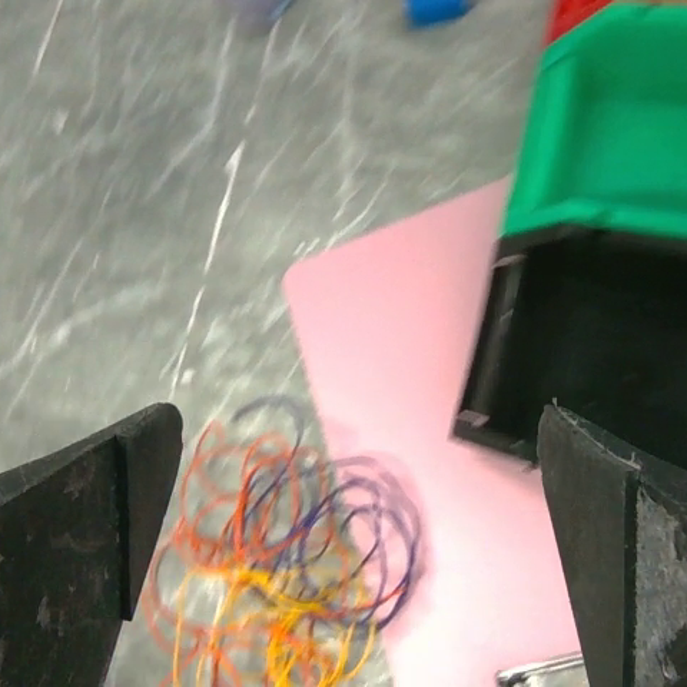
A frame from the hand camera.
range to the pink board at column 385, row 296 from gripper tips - 27 cm
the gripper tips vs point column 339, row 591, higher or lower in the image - higher
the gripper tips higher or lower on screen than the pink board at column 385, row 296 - lower
